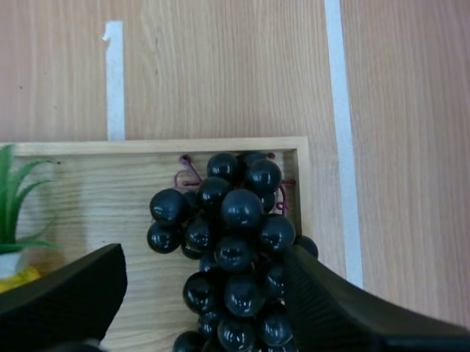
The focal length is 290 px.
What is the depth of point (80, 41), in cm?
20.4
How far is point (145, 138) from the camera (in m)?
0.20
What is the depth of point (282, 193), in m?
0.20
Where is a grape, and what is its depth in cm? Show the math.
Pixel: (235, 242)
Edge pixels: (216, 254), (253, 254)
Size in pixels = 253 − 216 = 37 px
Real size ≈ 1.9 cm
Distance = focal length × real size ÷ size in pixels = 290 × 1.9 ÷ 37 = 14.9 cm
